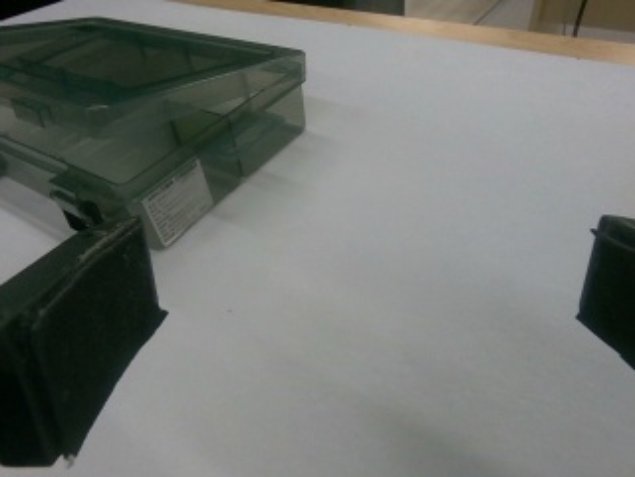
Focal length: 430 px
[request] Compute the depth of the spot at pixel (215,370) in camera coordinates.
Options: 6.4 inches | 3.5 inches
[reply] 6.4 inches
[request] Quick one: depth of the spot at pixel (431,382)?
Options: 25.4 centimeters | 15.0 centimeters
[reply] 15.0 centimeters
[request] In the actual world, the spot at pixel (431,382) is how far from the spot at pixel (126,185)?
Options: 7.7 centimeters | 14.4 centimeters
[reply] 14.4 centimeters
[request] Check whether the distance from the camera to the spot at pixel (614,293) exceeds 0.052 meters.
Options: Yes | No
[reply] Yes
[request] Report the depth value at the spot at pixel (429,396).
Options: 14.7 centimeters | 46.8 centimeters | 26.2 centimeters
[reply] 14.7 centimeters
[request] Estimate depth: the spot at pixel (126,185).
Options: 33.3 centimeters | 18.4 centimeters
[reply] 18.4 centimeters
